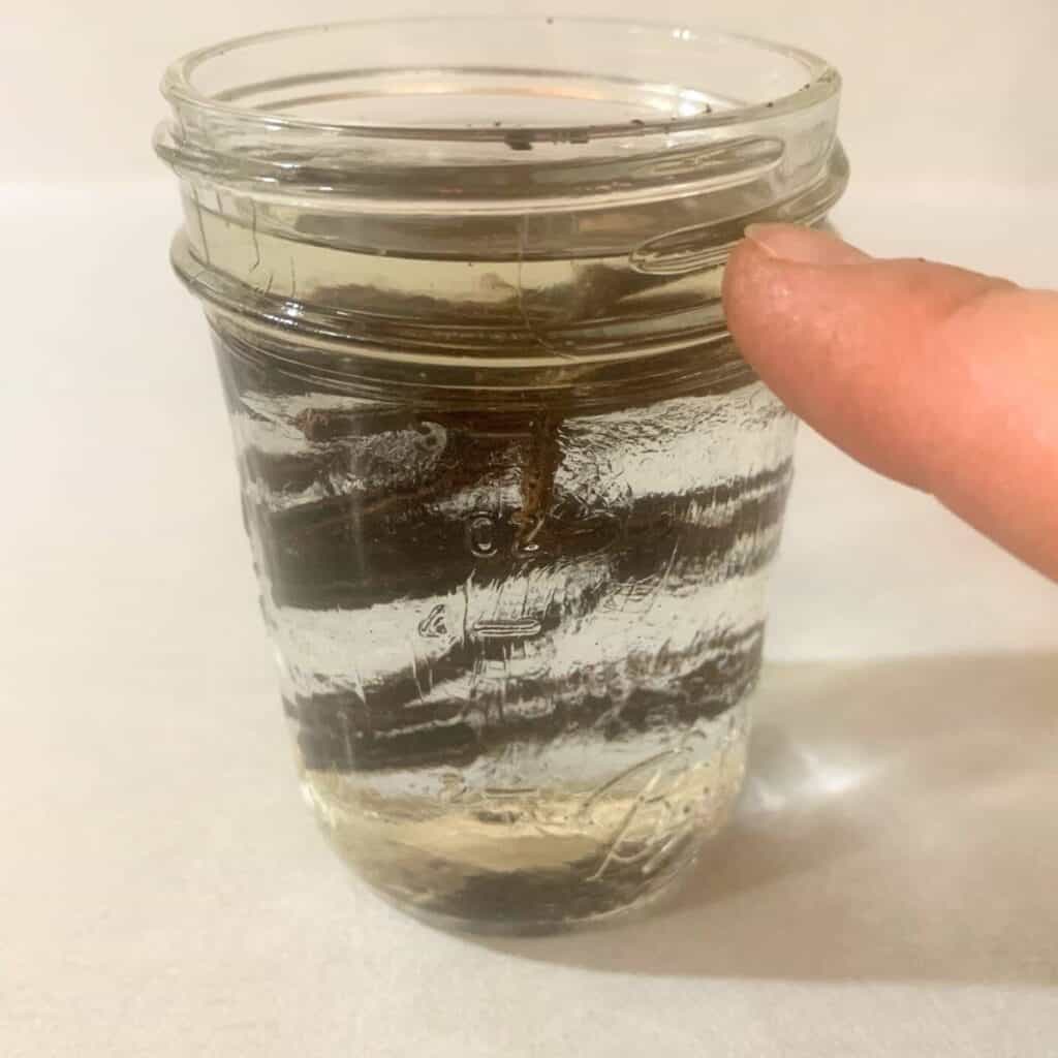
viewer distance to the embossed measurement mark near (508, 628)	0.185 m.
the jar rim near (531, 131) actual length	0.062 m.
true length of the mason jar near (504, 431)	0.090 m.
